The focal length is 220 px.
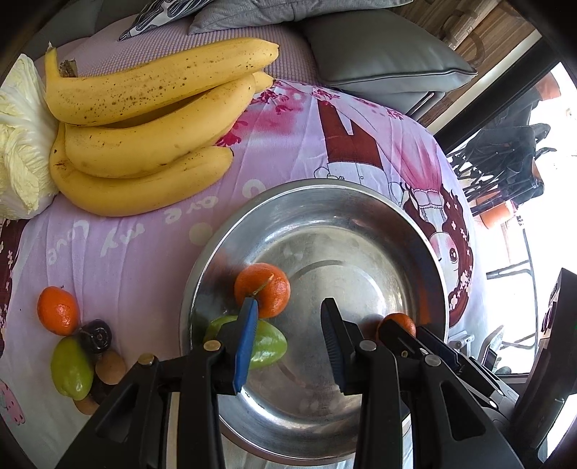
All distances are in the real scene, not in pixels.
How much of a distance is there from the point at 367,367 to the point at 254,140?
0.675 feet

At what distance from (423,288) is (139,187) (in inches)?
10.37

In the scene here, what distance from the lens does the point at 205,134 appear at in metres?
0.130

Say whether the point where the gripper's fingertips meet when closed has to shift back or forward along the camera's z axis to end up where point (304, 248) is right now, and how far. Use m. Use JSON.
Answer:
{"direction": "forward", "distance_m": 0.048}

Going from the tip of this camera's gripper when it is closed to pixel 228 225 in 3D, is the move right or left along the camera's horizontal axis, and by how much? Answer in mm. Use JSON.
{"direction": "left", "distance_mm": 37}

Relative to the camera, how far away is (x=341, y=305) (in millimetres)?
177

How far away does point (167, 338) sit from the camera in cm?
13.1

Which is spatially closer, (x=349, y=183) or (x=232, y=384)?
(x=232, y=384)

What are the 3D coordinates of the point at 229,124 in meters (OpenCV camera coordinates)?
(-0.043, -0.091, 0.141)

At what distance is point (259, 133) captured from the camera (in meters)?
0.201

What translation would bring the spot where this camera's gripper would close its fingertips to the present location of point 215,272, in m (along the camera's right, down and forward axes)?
(-0.045, -0.019, 0.003)

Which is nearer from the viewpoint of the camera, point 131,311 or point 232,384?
point 232,384

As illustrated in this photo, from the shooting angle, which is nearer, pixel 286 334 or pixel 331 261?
pixel 286 334

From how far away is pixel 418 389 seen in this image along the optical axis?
60 millimetres

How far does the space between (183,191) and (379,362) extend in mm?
167

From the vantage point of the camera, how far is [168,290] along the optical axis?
0.140 meters

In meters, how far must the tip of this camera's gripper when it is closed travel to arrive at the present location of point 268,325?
0.018

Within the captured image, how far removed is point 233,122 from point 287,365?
0.189m

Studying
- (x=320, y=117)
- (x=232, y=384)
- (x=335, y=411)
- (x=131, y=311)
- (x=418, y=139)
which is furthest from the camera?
(x=418, y=139)

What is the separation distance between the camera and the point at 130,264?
136 mm

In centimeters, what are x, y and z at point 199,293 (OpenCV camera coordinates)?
(-5.2, 2.7, 12.2)

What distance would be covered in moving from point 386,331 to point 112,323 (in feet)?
0.671

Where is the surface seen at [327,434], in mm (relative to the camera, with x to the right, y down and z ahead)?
(34, 155, 134)

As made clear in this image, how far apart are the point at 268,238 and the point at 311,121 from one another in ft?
0.526

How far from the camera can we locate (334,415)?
14.7 cm

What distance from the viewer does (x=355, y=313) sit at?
0.585 ft

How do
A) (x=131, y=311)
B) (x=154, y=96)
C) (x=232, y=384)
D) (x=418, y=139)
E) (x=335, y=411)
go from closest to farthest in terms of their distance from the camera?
(x=232, y=384), (x=154, y=96), (x=131, y=311), (x=335, y=411), (x=418, y=139)
